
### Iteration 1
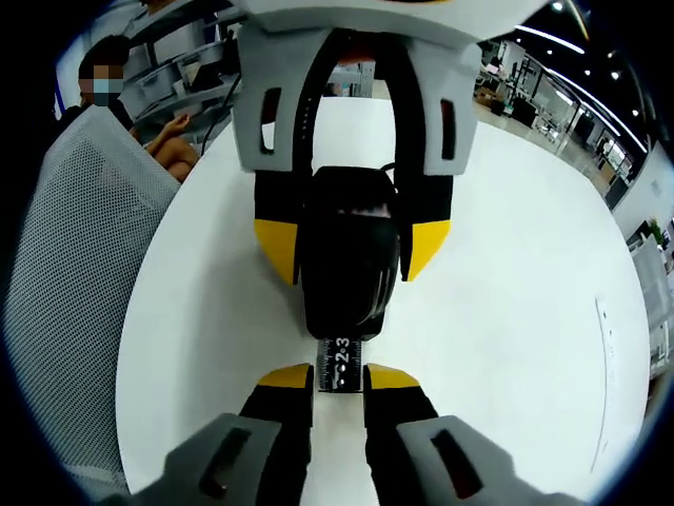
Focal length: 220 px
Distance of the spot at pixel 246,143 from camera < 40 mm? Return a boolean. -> False
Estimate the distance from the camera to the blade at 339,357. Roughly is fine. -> 118 mm.
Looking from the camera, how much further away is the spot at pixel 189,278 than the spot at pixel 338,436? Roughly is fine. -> 52 mm.
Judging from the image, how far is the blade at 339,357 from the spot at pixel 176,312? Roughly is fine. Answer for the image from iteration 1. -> 137 mm.
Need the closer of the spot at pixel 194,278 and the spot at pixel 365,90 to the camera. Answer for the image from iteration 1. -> The spot at pixel 194,278.

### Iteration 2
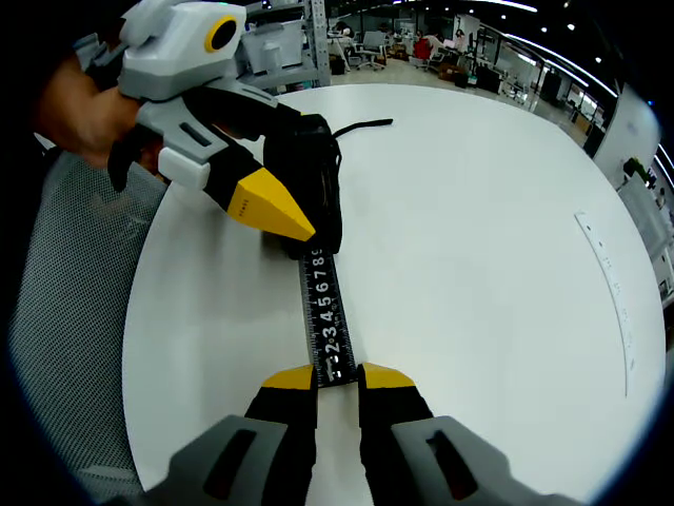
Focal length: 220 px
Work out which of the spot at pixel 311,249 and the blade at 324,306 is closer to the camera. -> The blade at 324,306.
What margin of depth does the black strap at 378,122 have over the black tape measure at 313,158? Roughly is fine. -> 146 mm.
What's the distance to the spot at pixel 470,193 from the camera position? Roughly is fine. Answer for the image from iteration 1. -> 222 mm.

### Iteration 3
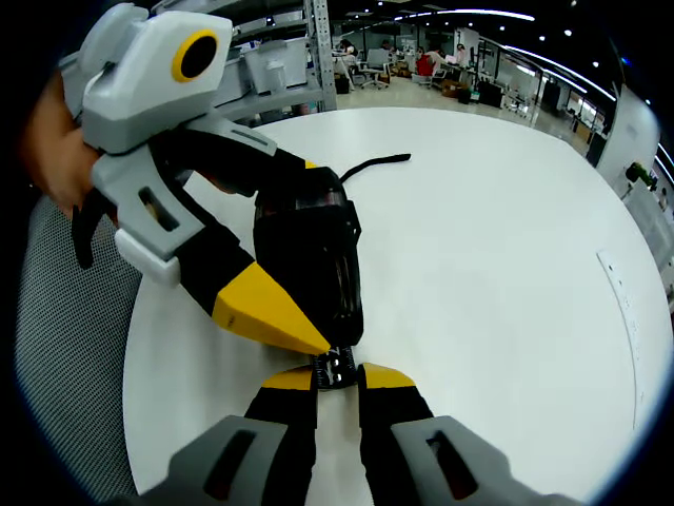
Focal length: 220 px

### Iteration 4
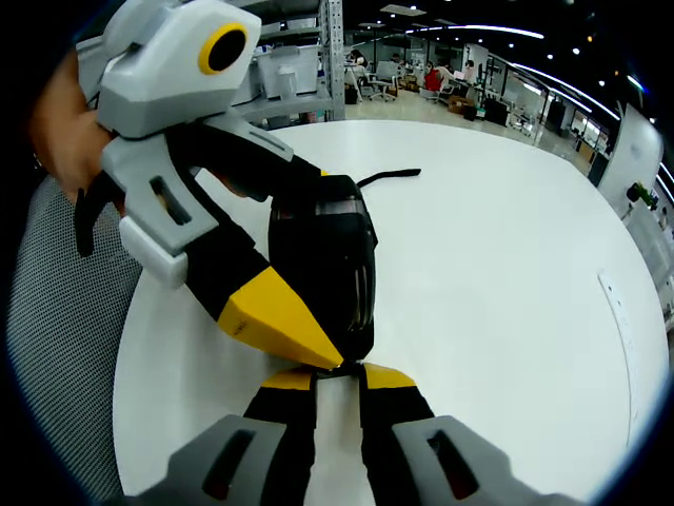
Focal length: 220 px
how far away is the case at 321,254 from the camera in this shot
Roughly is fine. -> 86 mm.
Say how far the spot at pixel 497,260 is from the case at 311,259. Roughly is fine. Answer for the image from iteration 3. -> 164 mm.
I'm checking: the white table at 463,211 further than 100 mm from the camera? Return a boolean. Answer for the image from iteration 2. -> True
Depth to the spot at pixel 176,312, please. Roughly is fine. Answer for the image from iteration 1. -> 143 mm.
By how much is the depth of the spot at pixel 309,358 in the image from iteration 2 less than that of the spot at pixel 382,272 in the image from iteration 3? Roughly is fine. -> 33 mm.
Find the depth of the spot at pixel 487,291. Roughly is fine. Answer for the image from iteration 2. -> 143 mm.
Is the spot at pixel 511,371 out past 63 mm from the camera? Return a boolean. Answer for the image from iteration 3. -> True
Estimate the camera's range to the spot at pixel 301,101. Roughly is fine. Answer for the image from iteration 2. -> 346 mm.
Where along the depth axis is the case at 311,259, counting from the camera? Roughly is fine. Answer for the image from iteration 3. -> 90 mm.
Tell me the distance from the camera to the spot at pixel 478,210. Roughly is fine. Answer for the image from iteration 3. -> 195 mm.
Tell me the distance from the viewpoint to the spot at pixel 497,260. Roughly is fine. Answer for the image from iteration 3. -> 159 mm.
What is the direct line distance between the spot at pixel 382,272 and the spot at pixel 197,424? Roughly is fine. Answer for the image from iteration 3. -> 181 mm.
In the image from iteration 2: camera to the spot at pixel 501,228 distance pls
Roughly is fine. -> 173 mm.
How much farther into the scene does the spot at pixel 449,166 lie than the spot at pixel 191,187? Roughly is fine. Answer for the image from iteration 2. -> 124 mm.
